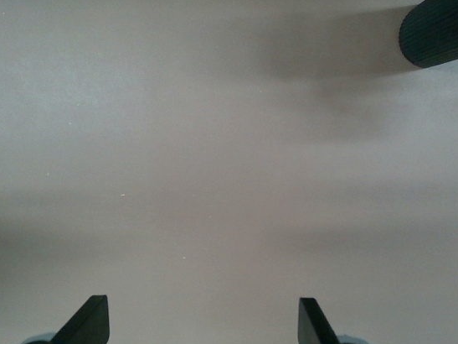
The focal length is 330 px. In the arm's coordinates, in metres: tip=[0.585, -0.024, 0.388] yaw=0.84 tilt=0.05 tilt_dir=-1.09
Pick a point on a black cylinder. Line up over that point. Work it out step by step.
Black cylinder: at (450, 27)
Where the gripper would land: (223, 185)
Offset right in the picture ≈ 0.273 m
Offset up in the picture ≈ 0.207 m
Picture right, in the arm's axes = (cos(yaw), sin(yaw)) = (cos(0.84), sin(0.84)) = (0.667, 0.745)
Picture up, in the arm's axes = (-sin(yaw), cos(yaw)) = (-0.745, 0.667)
Move = offset right × picture right + offset up × picture up = 0.273 × (0.667, 0.745) + 0.207 × (-0.745, 0.667) = (0.028, 0.341) m
Target = tip + move = (0.585, -0.024) + (0.028, 0.341) = (0.613, 0.317) m
Distance to move = √(0.028² + 0.341²) = 0.342 m
Lined up already (within 0.02 m)? 0.342 ≥ 0.02, so no
